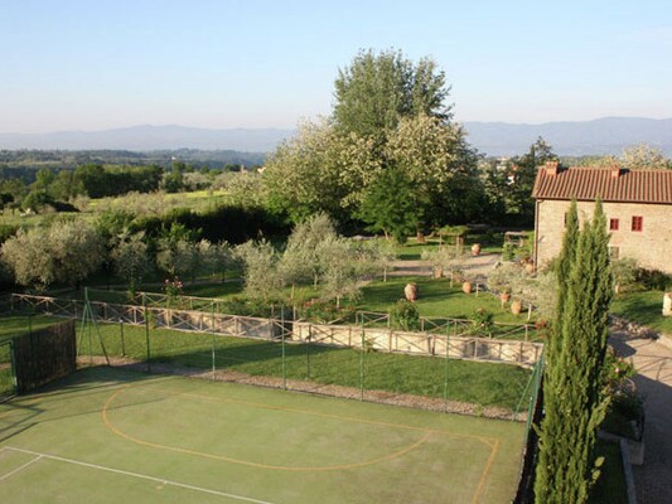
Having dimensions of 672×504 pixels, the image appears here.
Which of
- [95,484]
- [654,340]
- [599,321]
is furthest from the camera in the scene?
[654,340]

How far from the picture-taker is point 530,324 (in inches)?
1037

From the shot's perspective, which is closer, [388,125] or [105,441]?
[105,441]

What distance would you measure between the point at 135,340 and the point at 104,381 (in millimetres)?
4030

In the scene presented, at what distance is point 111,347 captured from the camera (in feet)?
80.9

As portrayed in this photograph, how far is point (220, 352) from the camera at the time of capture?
2383 cm

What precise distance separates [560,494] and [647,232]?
29.6 meters

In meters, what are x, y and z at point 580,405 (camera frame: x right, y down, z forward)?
(4.28, 2.68, 10.79)

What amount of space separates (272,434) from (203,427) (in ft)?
6.81

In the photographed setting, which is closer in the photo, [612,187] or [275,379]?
[275,379]

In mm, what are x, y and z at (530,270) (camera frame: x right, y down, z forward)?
(11108, 1044, 35283)

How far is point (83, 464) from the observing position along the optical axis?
15.8 metres

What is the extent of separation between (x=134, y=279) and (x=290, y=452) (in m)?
19.4

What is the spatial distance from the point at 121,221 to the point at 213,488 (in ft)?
87.0

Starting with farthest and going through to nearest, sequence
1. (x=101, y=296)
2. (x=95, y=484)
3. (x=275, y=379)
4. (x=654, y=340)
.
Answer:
(x=101, y=296) → (x=654, y=340) → (x=275, y=379) → (x=95, y=484)

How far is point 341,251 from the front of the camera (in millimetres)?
30687

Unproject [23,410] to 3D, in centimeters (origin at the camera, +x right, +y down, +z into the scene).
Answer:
(-962, 487, 1916)

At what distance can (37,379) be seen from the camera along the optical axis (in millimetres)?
20865

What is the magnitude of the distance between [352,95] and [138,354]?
4197cm

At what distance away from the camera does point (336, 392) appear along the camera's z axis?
66.2ft

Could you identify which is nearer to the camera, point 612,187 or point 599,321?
point 599,321

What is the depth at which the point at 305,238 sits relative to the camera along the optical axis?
37961 mm

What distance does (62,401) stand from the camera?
1985cm
